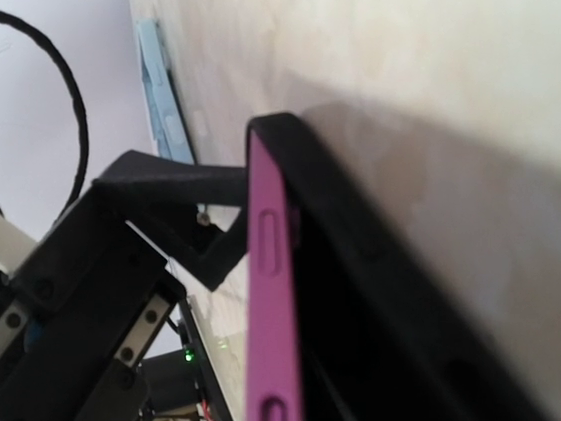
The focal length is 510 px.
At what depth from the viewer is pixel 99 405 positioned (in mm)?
173

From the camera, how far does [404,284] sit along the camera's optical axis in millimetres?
83

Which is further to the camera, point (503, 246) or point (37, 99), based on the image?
point (37, 99)

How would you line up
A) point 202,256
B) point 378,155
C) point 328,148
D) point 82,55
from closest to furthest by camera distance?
1. point 378,155
2. point 328,148
3. point 202,256
4. point 82,55

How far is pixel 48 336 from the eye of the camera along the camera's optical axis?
0.175 metres

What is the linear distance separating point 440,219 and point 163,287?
162 mm

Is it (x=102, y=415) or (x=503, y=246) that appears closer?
(x=503, y=246)

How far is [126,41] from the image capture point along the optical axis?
1.857 feet

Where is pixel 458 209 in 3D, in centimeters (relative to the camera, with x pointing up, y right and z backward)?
(0.0, 2.8, -7.9)

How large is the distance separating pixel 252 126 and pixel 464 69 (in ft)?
0.217

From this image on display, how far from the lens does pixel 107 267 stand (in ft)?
0.651

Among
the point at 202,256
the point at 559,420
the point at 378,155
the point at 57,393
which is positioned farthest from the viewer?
the point at 202,256

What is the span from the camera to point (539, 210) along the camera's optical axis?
62 mm

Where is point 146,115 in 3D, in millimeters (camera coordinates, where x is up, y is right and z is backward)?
(118, -166, -615)

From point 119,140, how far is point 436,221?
58.4cm

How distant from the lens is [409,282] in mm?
83

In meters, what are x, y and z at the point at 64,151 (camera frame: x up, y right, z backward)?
(0.073, -0.265, -0.594)

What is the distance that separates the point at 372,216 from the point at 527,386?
0.136 ft

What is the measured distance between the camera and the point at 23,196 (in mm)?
596

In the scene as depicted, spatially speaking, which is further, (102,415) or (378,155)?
(102,415)

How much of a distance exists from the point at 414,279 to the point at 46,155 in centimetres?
59.5

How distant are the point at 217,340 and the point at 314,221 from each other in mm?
328

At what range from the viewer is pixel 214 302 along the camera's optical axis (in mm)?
369
